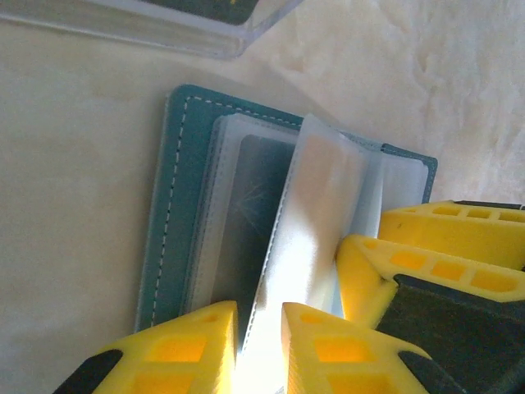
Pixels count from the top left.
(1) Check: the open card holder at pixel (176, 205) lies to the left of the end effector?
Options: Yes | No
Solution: Yes
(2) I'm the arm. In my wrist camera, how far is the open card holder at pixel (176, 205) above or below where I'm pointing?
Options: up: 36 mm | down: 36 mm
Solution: up: 36 mm
